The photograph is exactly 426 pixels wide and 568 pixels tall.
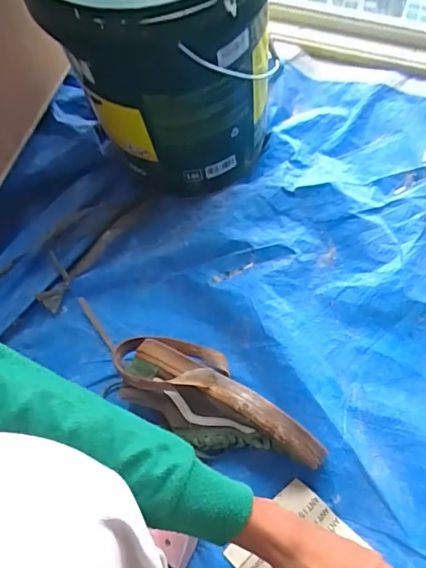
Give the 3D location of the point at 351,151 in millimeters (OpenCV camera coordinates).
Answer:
(243, -221, 908)

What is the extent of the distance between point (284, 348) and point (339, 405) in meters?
0.111

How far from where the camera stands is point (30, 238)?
2.751 ft

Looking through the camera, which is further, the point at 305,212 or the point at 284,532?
the point at 305,212

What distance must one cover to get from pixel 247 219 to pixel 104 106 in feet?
0.805

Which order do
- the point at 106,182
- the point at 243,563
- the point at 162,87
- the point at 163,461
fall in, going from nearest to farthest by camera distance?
the point at 163,461
the point at 243,563
the point at 162,87
the point at 106,182

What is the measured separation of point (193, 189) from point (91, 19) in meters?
0.302

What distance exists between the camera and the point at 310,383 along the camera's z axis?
26.57 inches

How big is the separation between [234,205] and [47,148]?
329mm

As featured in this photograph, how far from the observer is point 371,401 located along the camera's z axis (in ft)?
2.192

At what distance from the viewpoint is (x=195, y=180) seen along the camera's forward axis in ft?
2.794

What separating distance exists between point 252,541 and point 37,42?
71.9 centimetres

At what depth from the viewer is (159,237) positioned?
2.724ft

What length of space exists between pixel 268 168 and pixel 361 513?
0.578 metres

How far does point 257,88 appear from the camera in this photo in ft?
2.504

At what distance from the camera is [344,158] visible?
0.904 metres

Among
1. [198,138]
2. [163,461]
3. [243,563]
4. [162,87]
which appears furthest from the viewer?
[198,138]

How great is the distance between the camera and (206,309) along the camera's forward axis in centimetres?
76.3

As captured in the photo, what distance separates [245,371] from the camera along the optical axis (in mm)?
725

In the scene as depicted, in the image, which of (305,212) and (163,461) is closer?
(163,461)

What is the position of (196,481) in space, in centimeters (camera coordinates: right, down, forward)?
(-1.1, 13.3, 32.0)

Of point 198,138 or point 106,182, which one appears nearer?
point 198,138

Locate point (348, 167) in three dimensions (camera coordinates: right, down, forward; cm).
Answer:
(23.5, -19.1, 88.9)
